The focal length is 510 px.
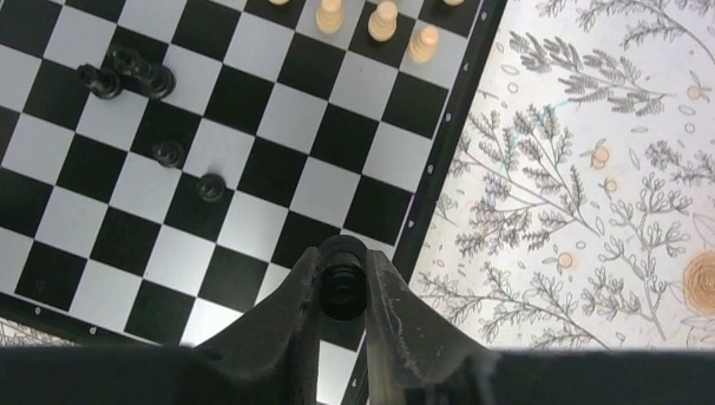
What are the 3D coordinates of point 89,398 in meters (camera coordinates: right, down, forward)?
(-0.017, 0.012, 0.031)

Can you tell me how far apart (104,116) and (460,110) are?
202mm

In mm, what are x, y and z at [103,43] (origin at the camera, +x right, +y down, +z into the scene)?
(-143, -89, 281)

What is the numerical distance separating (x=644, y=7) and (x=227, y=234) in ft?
0.968

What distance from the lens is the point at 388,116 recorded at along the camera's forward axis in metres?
0.293

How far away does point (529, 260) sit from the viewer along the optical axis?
315mm

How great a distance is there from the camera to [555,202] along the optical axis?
0.317 meters

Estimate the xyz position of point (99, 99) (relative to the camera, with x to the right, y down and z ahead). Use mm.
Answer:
(-144, -57, 280)

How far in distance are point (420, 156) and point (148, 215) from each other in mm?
157

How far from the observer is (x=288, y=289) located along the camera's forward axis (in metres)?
0.107

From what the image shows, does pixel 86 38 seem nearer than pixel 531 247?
Yes

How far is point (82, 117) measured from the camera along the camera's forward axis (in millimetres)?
279

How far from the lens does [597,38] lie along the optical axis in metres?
0.321

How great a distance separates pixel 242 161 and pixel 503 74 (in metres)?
0.167

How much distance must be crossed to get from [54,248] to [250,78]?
143mm

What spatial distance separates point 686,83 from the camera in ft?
1.067

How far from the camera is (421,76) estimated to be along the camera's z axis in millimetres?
295

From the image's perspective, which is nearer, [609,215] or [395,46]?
[395,46]

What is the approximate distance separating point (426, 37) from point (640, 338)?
0.746 feet

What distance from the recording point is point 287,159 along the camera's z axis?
28.8cm

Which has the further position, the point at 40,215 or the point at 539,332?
the point at 539,332
